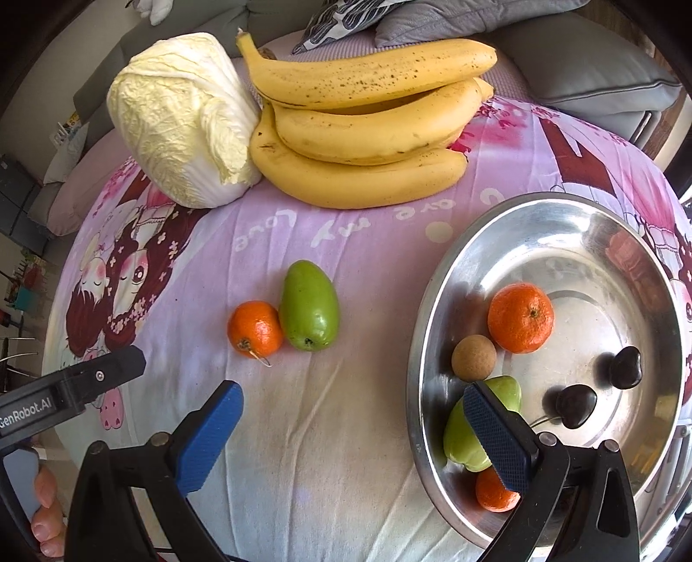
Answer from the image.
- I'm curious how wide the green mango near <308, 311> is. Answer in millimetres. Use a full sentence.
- The green mango near <308, 311> measures 36 millimetres across.
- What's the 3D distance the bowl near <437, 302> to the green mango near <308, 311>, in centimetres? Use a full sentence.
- The segment joining the bowl near <437, 302> and the green mango near <308, 311> has a length of 7.0 centimetres.
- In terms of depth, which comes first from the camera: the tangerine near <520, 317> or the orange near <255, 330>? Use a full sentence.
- Depth-wise, of the tangerine near <520, 317> and the orange near <255, 330>, the nearer is the tangerine.
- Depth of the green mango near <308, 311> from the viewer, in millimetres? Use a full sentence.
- Looking through the camera, the green mango near <308, 311> is about 146 millimetres away.
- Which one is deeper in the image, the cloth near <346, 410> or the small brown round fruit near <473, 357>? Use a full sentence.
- For the small brown round fruit near <473, 357> versus the cloth near <346, 410>, the deeper object is the cloth.
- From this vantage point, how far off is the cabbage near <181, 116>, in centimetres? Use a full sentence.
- The cabbage near <181, 116> has a depth from the camera of 10.9 centimetres.
